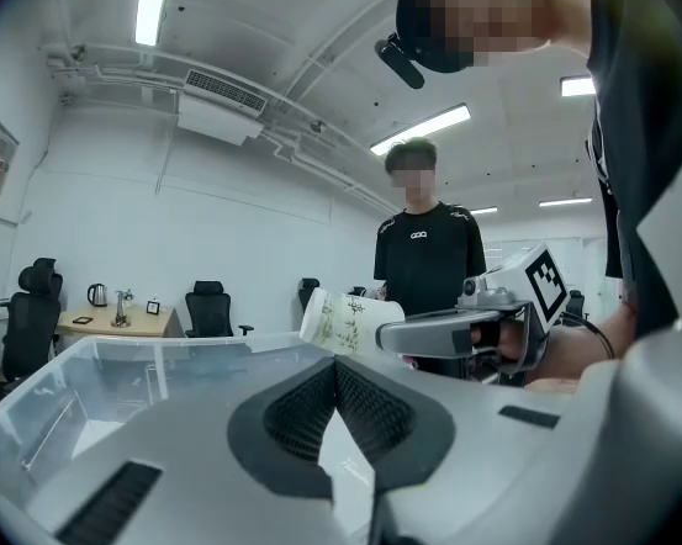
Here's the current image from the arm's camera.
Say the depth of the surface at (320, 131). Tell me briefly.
The range from the camera to the surface at (320, 131) is 1.69 m.
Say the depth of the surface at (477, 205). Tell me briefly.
The range from the camera to the surface at (477, 205) is 4.49 m.
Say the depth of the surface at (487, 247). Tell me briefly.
The range from the camera to the surface at (487, 247) is 4.29 m.
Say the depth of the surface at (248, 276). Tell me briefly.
The range from the camera to the surface at (248, 276) is 2.26 m.
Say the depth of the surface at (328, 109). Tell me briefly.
The range from the camera to the surface at (328, 109) is 2.13 m.
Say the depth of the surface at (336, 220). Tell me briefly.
The range from the camera to the surface at (336, 220) is 3.27 m.
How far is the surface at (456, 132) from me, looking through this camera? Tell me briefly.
In this image, the depth of the surface at (456, 132) is roughly 2.37 m.
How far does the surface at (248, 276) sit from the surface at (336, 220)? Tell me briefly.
Measured in 3D, the distance from the surface at (336, 220) to the surface at (248, 276) is 1.81 m.
